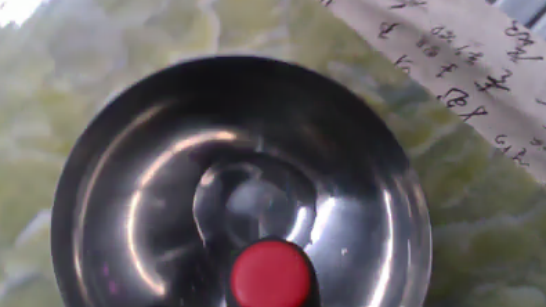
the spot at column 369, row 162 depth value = 48.2 cm.
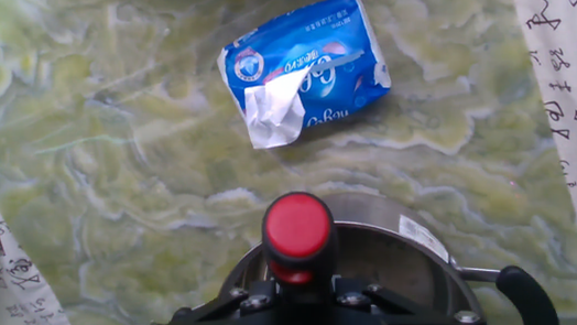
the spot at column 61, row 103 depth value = 55.8 cm.
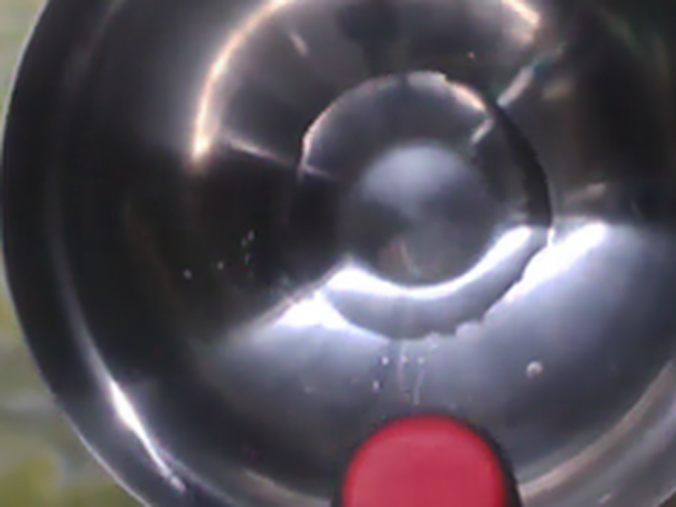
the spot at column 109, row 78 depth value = 47.0 cm.
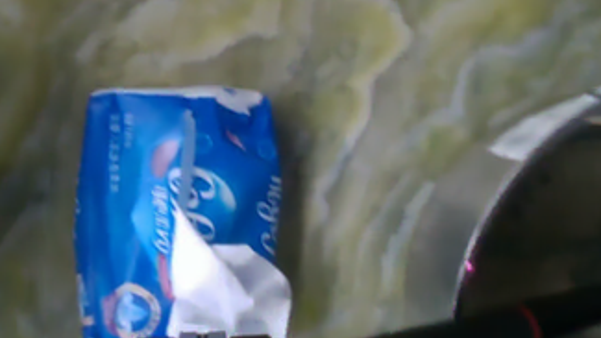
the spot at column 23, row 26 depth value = 44.4 cm.
